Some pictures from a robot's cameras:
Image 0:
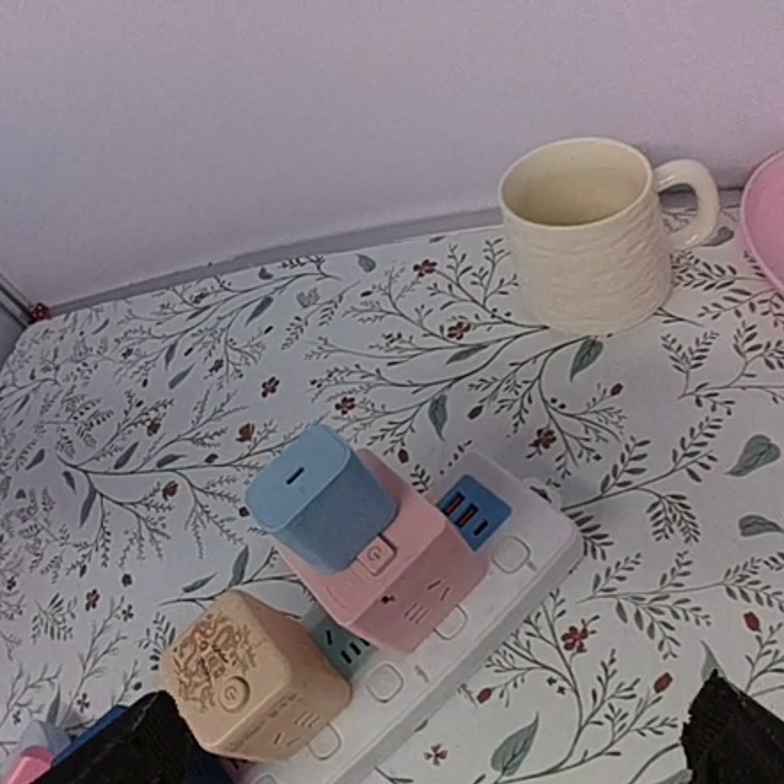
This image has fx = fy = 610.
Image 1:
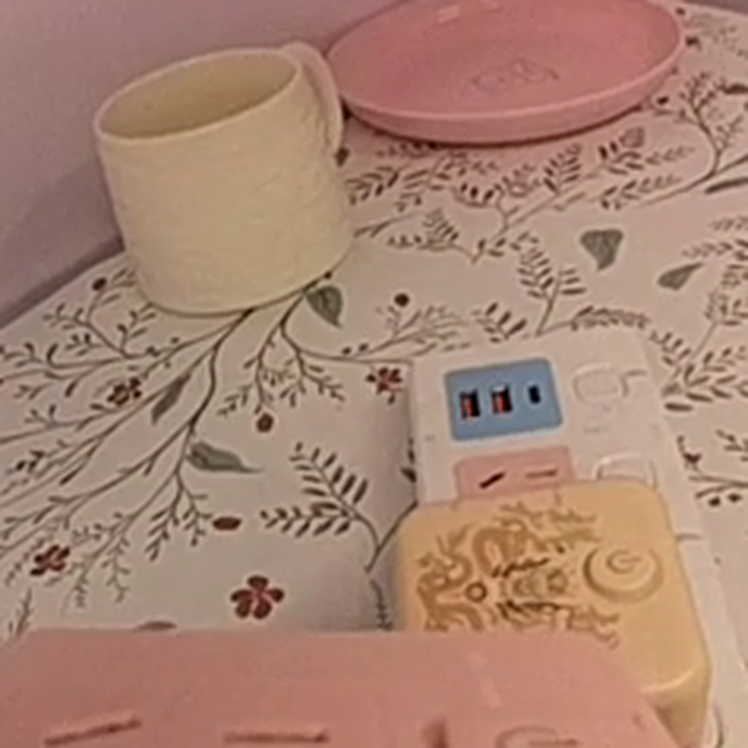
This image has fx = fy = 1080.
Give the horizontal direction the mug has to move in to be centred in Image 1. Right
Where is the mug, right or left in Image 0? Right
